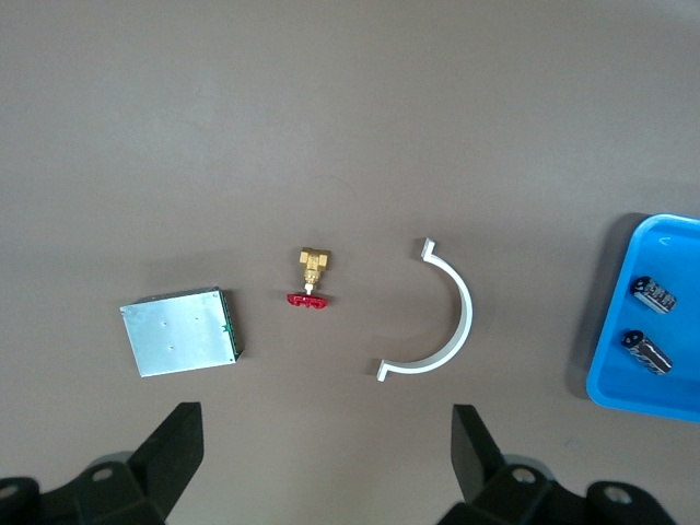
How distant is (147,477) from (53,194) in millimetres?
557

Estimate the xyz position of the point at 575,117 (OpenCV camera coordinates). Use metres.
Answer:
(0.274, -0.184, 0.518)

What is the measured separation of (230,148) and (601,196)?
47.3 cm

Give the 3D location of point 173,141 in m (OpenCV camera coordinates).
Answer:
(-0.224, -0.156, 0.525)

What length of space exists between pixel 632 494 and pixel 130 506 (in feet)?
0.355

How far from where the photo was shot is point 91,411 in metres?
0.600

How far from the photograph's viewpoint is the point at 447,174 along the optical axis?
0.532 metres

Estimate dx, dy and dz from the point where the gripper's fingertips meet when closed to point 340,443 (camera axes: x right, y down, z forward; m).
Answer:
(-0.008, 0.192, 0.446)

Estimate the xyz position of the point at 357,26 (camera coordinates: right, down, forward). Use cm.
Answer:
(0.4, -28.4, 49.8)

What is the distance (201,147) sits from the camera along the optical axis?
0.527m

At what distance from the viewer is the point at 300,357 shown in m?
0.583

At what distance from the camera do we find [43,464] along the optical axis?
2.025 ft

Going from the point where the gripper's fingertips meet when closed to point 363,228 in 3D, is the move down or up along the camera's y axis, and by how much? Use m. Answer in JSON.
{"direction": "up", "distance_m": 0.113}

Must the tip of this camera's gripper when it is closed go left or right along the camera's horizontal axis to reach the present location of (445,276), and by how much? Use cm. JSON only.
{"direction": "right", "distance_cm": 13.2}

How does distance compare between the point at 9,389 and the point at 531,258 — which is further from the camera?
the point at 9,389

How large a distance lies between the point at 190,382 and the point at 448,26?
0.569m

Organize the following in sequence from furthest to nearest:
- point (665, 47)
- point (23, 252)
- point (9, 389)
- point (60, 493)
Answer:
1. point (9, 389)
2. point (23, 252)
3. point (665, 47)
4. point (60, 493)

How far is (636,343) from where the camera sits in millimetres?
553

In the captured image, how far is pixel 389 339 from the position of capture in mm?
577

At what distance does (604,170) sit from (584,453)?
1.325 feet

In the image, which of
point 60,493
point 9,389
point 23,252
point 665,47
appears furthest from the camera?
point 9,389

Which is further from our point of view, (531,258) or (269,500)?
(269,500)

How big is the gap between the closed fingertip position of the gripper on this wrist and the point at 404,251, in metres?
0.404

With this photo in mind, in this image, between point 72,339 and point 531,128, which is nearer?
point 531,128

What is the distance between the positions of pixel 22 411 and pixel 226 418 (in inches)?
11.49

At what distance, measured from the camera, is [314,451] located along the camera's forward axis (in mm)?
613

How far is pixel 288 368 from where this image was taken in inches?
23.10
